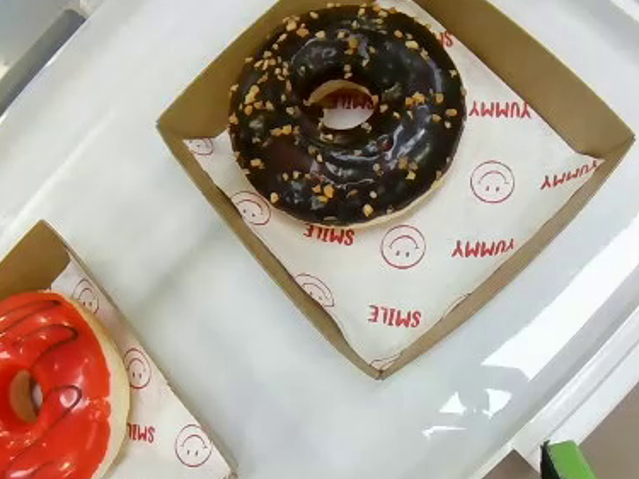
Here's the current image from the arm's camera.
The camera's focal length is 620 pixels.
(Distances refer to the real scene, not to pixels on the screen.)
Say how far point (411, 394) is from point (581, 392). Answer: 65mm
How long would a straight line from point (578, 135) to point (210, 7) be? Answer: 178mm
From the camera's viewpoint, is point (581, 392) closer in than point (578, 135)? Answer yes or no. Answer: yes
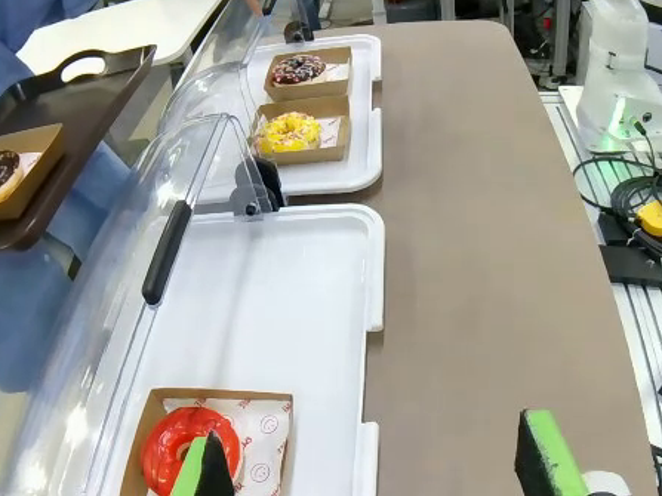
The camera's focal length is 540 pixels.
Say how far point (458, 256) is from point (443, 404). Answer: 200mm
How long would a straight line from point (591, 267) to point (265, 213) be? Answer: 402mm
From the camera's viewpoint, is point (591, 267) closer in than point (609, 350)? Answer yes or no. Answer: no
